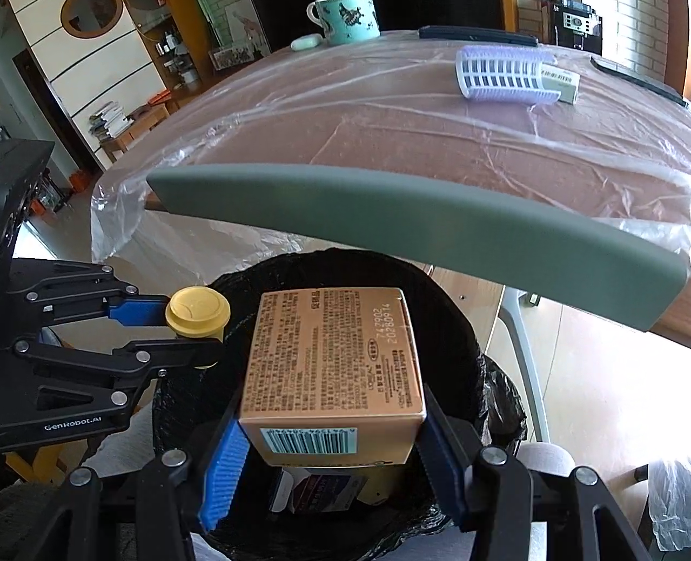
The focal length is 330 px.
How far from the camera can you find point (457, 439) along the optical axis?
79 mm

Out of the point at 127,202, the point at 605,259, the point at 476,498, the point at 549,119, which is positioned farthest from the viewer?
the point at 127,202

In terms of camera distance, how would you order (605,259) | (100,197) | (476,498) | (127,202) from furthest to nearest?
(100,197) → (127,202) → (605,259) → (476,498)

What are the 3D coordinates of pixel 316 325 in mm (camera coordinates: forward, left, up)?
(115, 10, -16)

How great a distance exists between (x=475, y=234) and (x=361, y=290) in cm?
4.8

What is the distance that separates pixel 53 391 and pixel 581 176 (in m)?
0.257

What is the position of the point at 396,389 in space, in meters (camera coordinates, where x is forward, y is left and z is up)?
(0.095, -0.015, -0.032)

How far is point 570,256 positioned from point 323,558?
0.185m

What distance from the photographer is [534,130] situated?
0.165 meters

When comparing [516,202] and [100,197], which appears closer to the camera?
[516,202]

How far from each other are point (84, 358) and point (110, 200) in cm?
22.3

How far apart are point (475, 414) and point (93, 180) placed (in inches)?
157.44

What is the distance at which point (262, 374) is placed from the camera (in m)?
0.100

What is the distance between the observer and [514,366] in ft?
2.689

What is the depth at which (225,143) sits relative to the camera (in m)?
0.230

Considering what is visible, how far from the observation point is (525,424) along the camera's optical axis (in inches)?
9.62

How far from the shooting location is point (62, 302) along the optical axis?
0.130 metres

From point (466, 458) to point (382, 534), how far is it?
10.7 cm

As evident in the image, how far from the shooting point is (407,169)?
15.7 centimetres

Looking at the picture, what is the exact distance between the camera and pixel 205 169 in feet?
0.552

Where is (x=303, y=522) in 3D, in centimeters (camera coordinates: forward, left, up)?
(22.7, 3.4, -20.5)

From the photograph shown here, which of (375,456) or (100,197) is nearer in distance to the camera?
(375,456)

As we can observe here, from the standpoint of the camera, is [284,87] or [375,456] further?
[284,87]
